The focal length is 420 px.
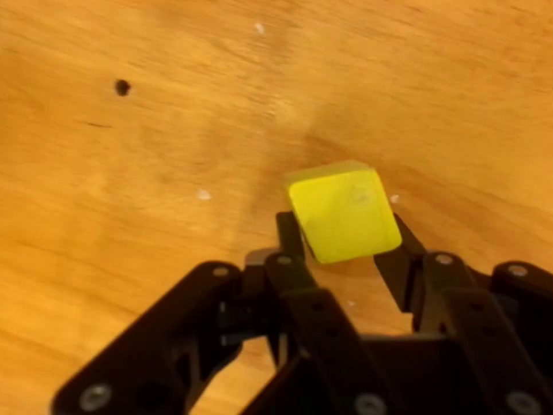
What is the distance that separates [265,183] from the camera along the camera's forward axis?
247 mm

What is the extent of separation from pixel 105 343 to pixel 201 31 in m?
0.206

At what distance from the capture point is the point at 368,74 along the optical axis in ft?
0.756

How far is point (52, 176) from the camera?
0.839ft

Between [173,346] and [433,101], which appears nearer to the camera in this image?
[173,346]

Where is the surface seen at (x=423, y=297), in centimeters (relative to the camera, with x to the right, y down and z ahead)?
(4.4, 2.7, 12.7)

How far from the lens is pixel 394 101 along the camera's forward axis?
9.14 inches

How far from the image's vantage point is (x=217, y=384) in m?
0.279

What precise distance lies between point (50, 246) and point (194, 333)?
210mm

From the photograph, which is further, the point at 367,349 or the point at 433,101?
the point at 433,101

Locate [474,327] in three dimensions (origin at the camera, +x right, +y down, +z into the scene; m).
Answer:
(0.042, 0.025, 0.090)

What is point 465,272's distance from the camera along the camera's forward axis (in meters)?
0.122

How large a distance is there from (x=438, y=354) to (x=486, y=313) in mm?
15

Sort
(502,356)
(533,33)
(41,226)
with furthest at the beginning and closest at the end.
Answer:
1. (41,226)
2. (533,33)
3. (502,356)

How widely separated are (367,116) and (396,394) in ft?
0.611

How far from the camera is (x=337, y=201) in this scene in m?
0.141

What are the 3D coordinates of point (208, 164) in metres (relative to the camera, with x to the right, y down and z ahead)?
(-0.040, -0.025, 0.247)

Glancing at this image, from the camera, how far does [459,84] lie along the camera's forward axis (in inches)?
8.98

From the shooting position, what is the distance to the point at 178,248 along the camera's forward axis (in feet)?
0.851

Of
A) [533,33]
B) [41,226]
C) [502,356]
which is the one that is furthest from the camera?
[41,226]

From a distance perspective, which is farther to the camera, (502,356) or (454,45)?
(454,45)

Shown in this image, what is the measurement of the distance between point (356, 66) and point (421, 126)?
48 mm

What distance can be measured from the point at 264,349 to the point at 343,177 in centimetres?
16.7
